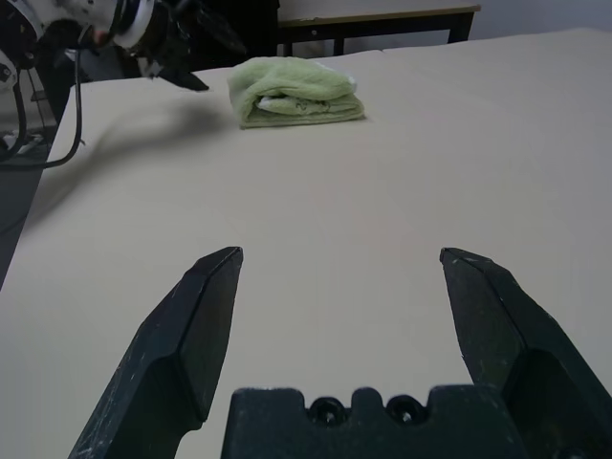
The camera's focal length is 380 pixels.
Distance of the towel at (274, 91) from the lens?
18.9 inches
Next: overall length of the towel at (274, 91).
6.5 inches
